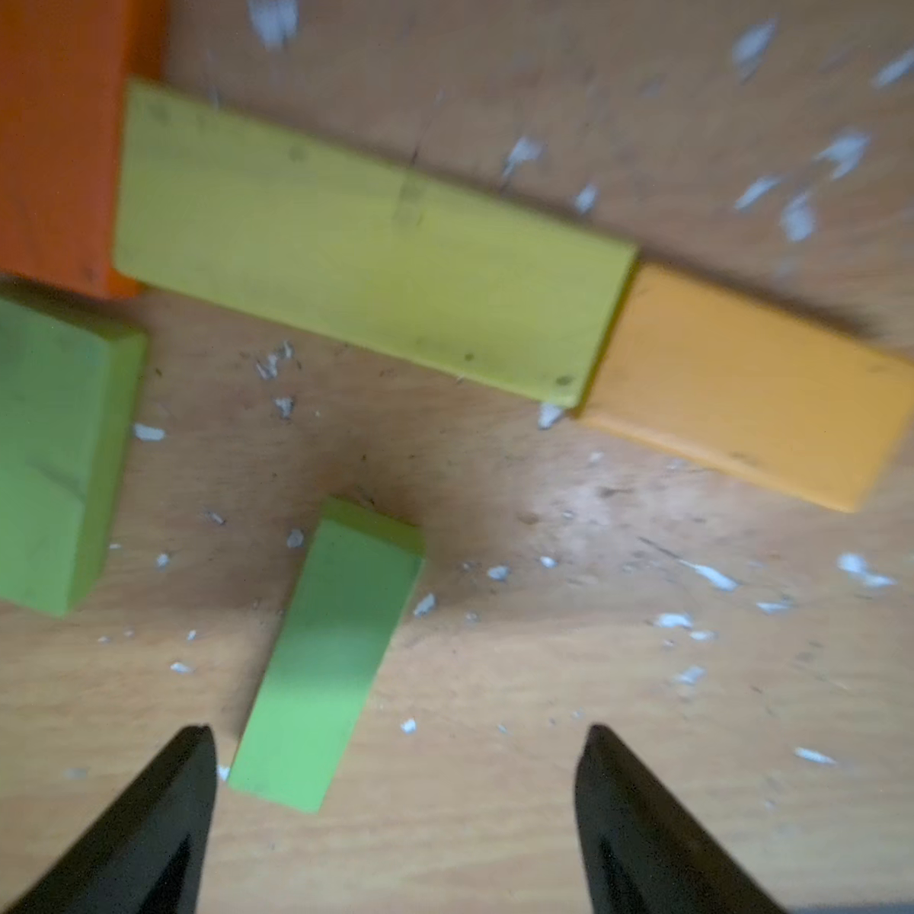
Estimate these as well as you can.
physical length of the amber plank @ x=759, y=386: 5.9 cm.
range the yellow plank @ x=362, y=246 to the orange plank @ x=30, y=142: 5.7 cm.
